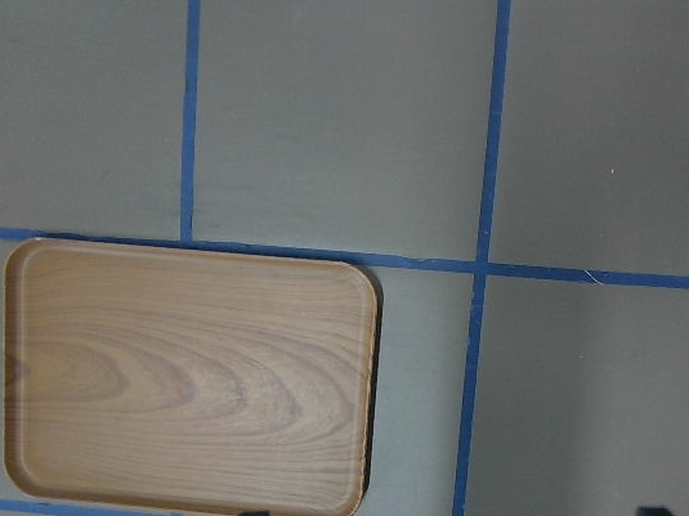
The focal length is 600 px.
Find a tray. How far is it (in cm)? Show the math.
Location: (187, 380)
Edge pixels: (4, 367), (373, 397)
Size in pixels = √((373 − 4)² + (397 − 367)²) = 370 px
Real size ≈ 31.5 cm
Distance from the camera = focal length × real size ÷ size in pixels = 600 × 31.5 ÷ 370 = 51.1 cm
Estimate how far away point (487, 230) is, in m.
0.482
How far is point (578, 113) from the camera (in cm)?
46.9
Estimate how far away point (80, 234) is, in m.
0.495
